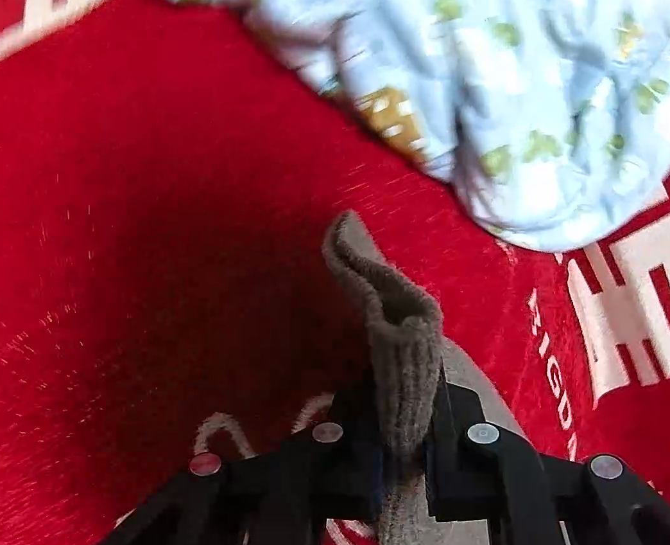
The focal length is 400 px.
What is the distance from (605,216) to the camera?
0.775ft

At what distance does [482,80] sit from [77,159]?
17.0 centimetres

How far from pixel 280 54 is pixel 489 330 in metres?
0.164

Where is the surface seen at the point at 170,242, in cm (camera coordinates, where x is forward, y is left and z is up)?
(10.1, 4.5, 0.8)

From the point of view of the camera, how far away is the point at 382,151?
6.56 inches

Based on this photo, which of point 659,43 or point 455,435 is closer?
point 455,435

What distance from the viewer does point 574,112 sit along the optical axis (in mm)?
198

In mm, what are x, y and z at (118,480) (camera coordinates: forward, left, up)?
(75, 54, -49)

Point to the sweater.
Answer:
(403, 341)

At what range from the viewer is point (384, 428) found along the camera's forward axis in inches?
3.43

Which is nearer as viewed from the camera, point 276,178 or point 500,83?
point 276,178

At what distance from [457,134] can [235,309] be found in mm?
132

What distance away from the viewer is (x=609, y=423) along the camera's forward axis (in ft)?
1.183

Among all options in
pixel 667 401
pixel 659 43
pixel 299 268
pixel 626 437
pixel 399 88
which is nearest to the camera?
pixel 299 268

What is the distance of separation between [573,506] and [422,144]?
0.150m

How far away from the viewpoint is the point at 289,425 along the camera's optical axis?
0.356 feet

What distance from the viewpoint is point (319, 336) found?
0.406 feet

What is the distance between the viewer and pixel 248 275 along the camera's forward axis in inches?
4.47
